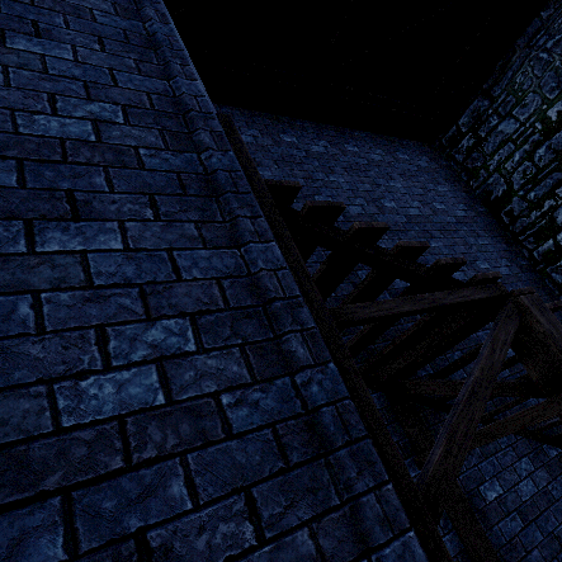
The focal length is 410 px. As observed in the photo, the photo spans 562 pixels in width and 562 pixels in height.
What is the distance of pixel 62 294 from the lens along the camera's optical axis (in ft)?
5.37

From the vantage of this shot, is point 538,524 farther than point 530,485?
No

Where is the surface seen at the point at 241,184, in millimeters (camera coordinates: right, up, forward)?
(-233, 578, 2470)

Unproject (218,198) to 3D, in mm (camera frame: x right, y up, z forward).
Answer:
(-355, 473, 2368)

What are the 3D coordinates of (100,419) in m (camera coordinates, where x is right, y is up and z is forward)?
(-0.62, -0.48, 1.42)

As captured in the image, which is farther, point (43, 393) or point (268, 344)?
point (268, 344)

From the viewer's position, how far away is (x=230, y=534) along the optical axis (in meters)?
1.37

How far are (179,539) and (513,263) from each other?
8.43 meters

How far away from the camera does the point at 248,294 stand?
203cm

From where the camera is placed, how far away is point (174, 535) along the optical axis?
1.30 meters

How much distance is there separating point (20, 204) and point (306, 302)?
4.60 ft

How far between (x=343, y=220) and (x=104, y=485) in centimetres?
555

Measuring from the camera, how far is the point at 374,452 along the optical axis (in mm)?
1744

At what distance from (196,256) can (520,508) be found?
4785 mm

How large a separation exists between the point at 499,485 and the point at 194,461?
448 centimetres

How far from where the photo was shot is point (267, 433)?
64.4 inches

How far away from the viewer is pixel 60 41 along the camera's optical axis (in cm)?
264

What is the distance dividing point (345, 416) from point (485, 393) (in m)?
1.20

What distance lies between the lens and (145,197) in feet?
7.01

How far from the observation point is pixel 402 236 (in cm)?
684

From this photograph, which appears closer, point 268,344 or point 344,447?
point 344,447

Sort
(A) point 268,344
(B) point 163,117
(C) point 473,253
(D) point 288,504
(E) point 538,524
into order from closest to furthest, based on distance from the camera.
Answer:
1. (D) point 288,504
2. (A) point 268,344
3. (B) point 163,117
4. (E) point 538,524
5. (C) point 473,253

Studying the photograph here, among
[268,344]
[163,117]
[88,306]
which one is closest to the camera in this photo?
[88,306]
